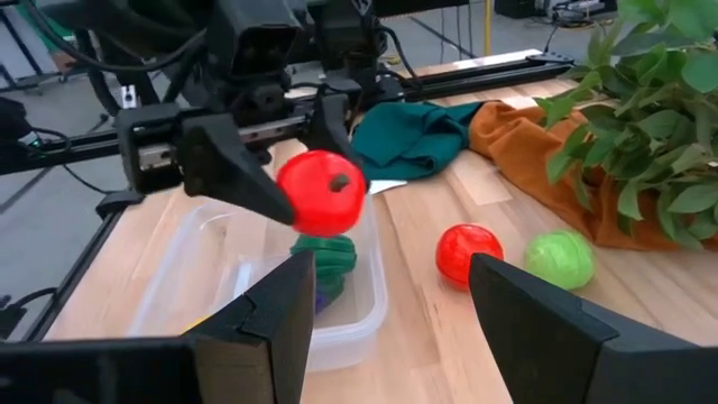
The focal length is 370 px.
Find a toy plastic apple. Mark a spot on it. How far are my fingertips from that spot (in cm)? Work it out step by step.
Where the fingertips would meet: at (390, 265), depth ≈ 10.9 cm
Toy plastic apple: at (322, 192), depth ≈ 21.5 cm
Forward = object depth − fingertip depth = 21.5 − 10.9 = 10.6 cm
Right of the fingertips ≈ -3.0 cm
Down from the fingertips ≈ -2.5 cm
Total distance = √(forward² + right² + down²) = √(10.6² + (-3.0)² + (-2.5)²) = 11.3 cm
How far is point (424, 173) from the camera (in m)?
0.444
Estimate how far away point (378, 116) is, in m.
0.546
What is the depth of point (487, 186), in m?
0.418
